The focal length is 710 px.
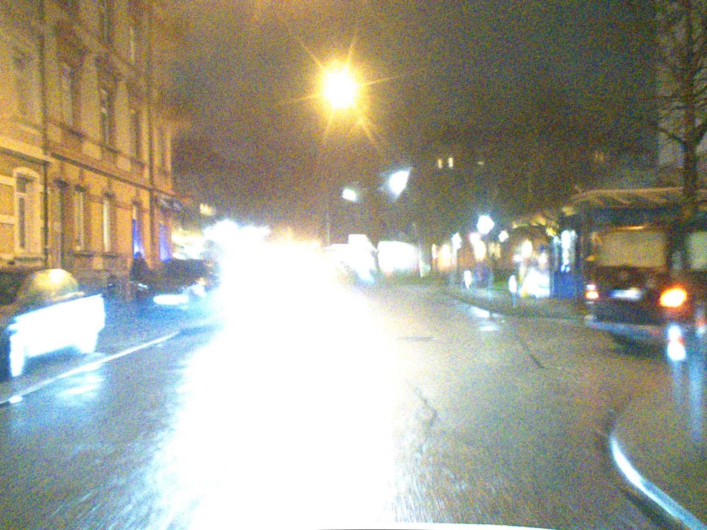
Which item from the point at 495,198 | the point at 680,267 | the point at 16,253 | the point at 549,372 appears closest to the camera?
the point at 549,372

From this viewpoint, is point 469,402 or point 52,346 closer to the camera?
point 469,402

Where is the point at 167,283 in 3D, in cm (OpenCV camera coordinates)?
(-508, 49, 1960)

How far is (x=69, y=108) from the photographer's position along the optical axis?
23.8m

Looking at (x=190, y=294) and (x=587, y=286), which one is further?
(x=190, y=294)

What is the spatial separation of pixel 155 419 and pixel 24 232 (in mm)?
15414

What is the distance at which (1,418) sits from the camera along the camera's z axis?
7379 millimetres

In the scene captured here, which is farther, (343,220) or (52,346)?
(343,220)

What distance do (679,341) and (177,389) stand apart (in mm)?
5623

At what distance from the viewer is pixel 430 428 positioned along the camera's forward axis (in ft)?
21.5

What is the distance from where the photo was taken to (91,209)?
80.7 feet

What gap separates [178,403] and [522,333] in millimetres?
7707

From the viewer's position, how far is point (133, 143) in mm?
29117

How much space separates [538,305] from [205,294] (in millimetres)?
9316

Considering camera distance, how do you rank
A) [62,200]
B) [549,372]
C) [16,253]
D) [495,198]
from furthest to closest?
[495,198] → [62,200] → [16,253] → [549,372]

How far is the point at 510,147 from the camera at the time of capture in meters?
31.0

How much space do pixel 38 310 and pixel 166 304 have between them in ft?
30.1

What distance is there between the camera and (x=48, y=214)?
69.0ft

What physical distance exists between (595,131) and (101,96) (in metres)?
17.6

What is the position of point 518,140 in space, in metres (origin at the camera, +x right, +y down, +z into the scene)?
(7.34, -5.27, 31.50)

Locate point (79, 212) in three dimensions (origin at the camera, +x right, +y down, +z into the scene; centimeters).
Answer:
(-926, -170, 2441)

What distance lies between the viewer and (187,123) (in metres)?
35.1

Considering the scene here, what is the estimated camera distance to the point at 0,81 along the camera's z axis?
60.5 ft
